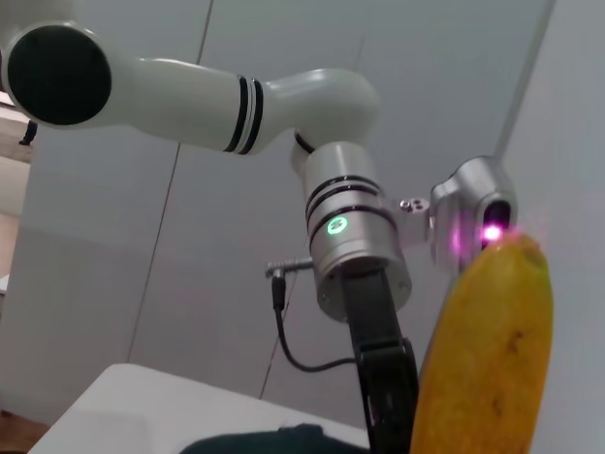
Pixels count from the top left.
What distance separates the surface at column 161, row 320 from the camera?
164 centimetres

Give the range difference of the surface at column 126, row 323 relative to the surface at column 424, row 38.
39 centimetres

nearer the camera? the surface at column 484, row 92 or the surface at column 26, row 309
the surface at column 484, row 92

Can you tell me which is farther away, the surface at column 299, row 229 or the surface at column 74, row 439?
the surface at column 299, row 229

